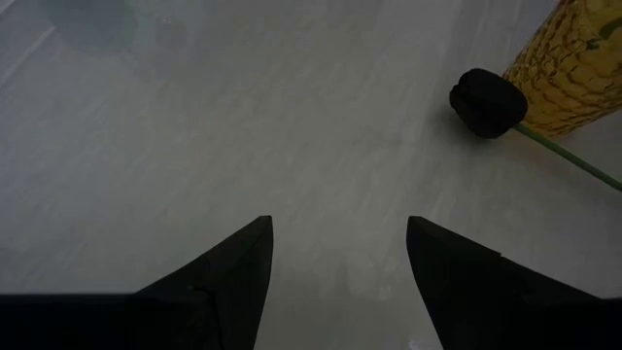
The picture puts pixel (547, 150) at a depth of 219 millimeters.
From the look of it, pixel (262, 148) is 202 millimeters from the camera.
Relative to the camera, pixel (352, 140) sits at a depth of 209 millimeters.
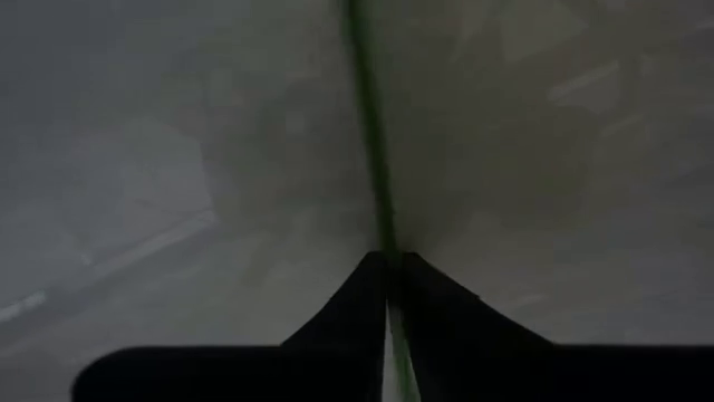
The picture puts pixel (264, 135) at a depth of 98 millimeters.
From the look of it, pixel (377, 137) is 97 millimeters from the camera.
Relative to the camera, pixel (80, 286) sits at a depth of 121 millimeters.
